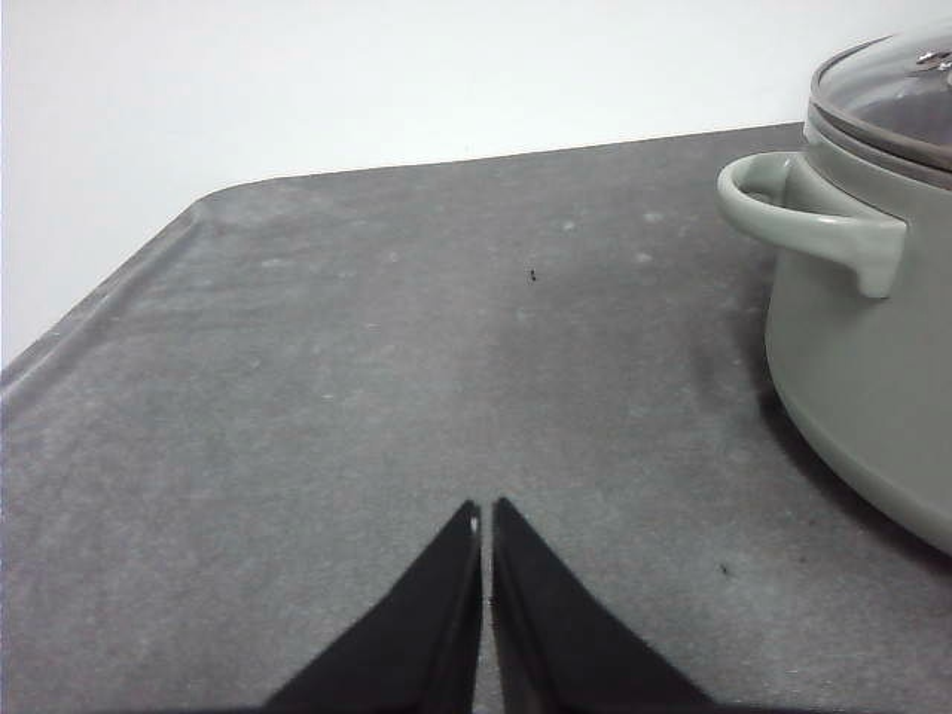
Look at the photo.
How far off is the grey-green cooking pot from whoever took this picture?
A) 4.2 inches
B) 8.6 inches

B) 8.6 inches

